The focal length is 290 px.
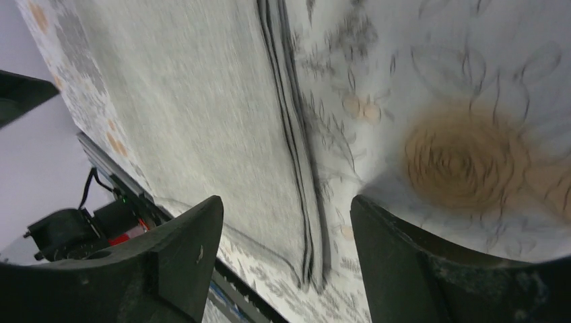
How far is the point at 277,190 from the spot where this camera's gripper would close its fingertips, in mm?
44

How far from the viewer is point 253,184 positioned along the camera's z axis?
0.691 ft

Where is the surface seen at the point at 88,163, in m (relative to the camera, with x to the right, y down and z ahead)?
(-0.515, -0.003, 0.744)

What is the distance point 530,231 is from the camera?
0.329 feet

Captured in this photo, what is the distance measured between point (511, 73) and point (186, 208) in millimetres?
314

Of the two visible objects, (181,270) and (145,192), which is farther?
(145,192)

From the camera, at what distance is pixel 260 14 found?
13.7 cm

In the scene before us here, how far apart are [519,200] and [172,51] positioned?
21.3 centimetres

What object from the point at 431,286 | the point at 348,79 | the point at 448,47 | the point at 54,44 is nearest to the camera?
the point at 431,286

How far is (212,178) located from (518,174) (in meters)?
0.212

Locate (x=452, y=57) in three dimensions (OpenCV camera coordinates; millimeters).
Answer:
(53, -35, 93)

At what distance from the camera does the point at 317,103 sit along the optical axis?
141 millimetres

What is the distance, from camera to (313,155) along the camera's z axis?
15.8 cm

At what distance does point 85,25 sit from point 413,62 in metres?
0.336

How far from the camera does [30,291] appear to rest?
44mm

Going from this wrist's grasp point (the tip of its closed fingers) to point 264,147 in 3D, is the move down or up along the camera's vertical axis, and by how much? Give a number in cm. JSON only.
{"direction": "up", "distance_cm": 2.9}

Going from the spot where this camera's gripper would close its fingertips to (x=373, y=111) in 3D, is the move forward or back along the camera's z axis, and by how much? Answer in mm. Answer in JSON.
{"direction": "back", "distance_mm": 27}

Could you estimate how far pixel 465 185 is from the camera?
10.9cm

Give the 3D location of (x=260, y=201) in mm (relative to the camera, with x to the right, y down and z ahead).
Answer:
(-21, 27, 215)

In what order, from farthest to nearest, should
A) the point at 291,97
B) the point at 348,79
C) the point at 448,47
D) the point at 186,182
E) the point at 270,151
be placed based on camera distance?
1. the point at 186,182
2. the point at 270,151
3. the point at 291,97
4. the point at 348,79
5. the point at 448,47

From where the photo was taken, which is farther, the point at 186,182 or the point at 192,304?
the point at 186,182

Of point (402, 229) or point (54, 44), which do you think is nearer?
point (402, 229)

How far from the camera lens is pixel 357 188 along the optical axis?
147 millimetres

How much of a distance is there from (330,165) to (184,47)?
126mm

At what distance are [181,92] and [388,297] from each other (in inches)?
7.78

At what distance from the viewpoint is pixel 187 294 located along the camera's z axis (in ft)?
0.328

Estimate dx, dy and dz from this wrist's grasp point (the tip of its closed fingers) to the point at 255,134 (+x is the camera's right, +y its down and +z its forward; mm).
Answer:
(-20, -37, 32)
